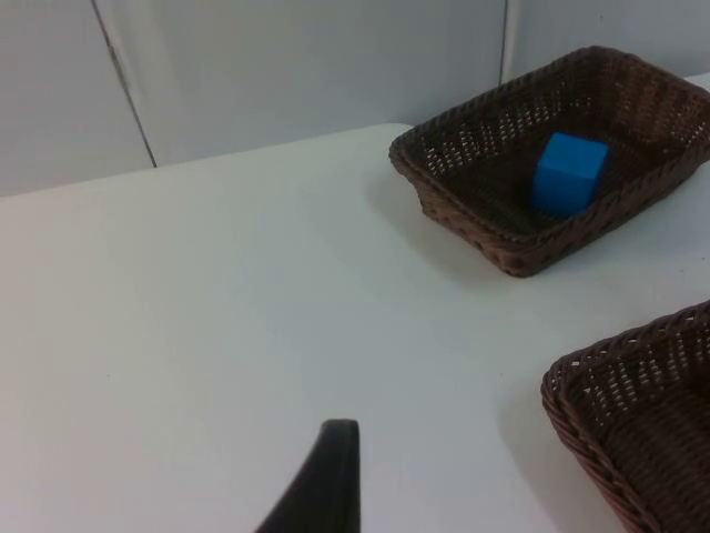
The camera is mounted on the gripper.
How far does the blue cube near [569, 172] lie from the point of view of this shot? It's 58.4 cm away.
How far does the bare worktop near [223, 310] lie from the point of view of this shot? It's 59.9 cm away.
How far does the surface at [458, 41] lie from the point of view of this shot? It's 72.4 cm away.
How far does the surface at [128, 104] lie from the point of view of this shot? It's 69.0 cm away.
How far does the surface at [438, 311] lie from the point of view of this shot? It's 57.9 cm away.
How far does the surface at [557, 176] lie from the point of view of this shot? It's 59.2 cm away.
